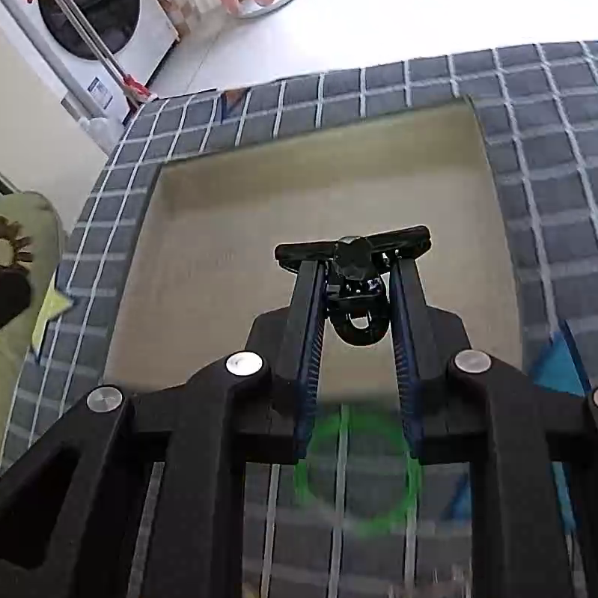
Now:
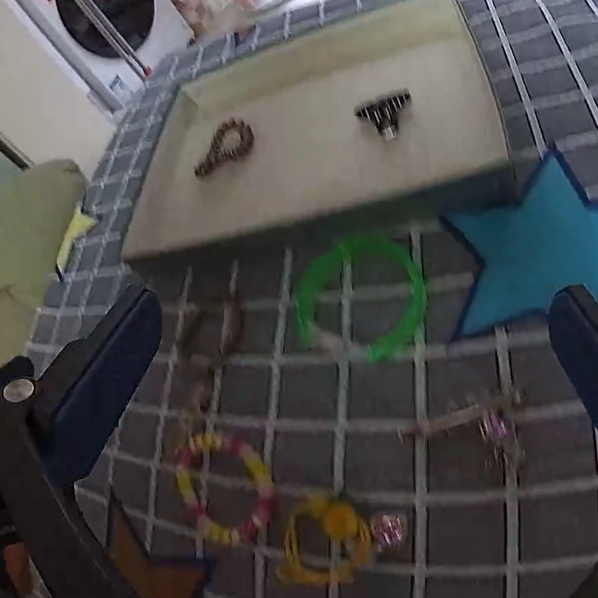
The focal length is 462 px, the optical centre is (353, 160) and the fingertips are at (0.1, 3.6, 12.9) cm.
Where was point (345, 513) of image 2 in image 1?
out of view
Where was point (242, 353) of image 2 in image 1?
[239, 500]
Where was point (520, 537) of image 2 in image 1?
out of view
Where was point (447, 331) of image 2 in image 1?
[439, 509]
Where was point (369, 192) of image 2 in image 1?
[370, 374]
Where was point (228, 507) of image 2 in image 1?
out of view
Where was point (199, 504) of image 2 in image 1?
out of view
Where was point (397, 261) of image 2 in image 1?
[394, 440]
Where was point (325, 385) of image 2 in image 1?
[319, 545]
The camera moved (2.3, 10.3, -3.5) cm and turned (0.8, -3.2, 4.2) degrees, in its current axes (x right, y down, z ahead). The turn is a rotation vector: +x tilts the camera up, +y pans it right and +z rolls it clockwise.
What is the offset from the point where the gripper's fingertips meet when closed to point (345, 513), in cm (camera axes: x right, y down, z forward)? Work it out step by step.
Match in image 1: out of view, so can't triangulate
Depth by eye ≈ 16.8 cm
Right of the camera ≈ -0.4 cm
Down from the camera ≈ 16.4 cm
Offset = (right, down, depth) − fingertips = (-0.4, 16.4, 16.8) − (0.1, 3.6, 12.9) = (-0.5, 12.8, 3.9) cm
Would closing now pinch that exact spot? no
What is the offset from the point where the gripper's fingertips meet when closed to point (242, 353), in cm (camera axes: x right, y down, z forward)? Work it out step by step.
Match in image 1: (239, 500)
Lens distortion: too large to triangulate
Depth by eye ≈ 26.2 cm
Right of the camera ≈ -6.8 cm
Down from the camera ≈ 12.0 cm
Offset = (right, down, depth) − fingertips = (-6.8, 12.0, 26.2) − (0.1, 3.6, 12.9) = (-6.9, 8.4, 13.3) cm
Would closing now pinch that exact spot? no
